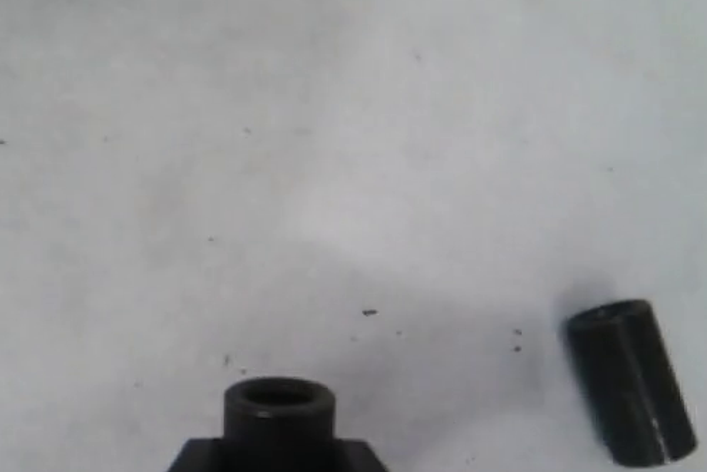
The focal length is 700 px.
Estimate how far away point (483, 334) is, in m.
0.17
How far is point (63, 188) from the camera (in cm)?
15.3
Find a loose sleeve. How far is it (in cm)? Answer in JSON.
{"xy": [630, 384], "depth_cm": 16.7}
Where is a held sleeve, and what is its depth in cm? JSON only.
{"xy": [280, 418], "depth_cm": 10.5}
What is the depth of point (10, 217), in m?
0.15
